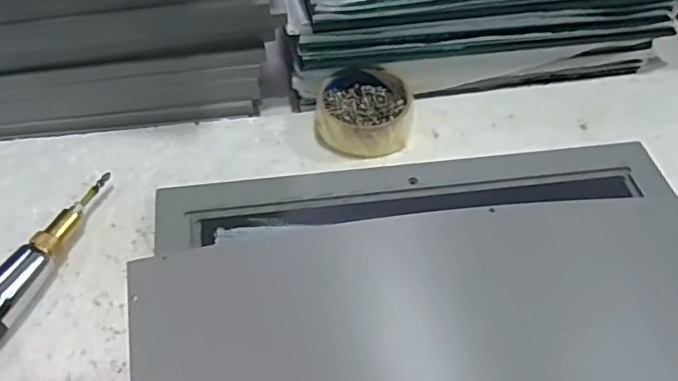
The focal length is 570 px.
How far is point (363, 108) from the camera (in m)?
0.51
